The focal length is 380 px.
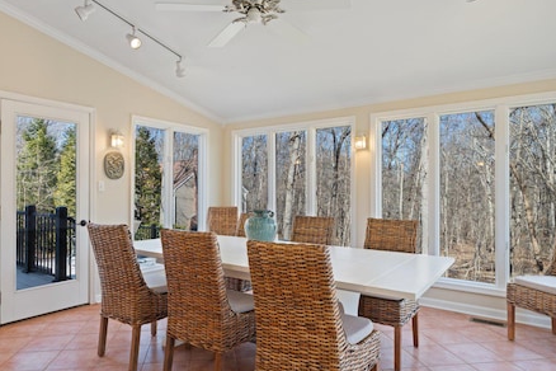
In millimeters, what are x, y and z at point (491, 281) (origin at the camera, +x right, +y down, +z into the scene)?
(2124, 960, 3832)

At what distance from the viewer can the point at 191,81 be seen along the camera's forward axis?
4.58 metres

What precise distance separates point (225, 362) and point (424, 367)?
1.42m

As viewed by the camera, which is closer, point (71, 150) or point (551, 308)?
point (551, 308)

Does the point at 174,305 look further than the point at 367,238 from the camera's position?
No

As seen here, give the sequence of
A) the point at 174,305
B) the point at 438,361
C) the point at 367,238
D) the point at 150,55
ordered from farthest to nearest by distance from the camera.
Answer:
the point at 150,55
the point at 367,238
the point at 438,361
the point at 174,305

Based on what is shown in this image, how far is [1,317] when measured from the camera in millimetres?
3315

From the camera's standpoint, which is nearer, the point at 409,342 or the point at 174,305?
the point at 174,305

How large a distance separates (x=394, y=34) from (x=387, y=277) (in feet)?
7.08

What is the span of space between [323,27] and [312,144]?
1.88 metres

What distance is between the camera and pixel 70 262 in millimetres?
3888

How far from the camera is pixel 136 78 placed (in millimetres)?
4506

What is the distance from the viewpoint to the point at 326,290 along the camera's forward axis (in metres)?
1.61

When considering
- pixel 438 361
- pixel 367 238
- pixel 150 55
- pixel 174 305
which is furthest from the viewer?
pixel 150 55

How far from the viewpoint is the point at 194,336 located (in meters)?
2.20

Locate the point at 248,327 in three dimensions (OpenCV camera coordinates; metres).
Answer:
(-0.18, 0.86, 2.26)

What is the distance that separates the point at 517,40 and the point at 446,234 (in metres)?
1.93

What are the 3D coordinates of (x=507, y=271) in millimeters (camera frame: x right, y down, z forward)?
(2210, 834, 3732)

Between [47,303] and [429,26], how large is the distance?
14.1 ft

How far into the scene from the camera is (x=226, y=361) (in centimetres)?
275

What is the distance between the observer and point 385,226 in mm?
3320

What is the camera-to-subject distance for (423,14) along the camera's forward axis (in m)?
2.93

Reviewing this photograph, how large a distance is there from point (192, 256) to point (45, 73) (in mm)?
2846
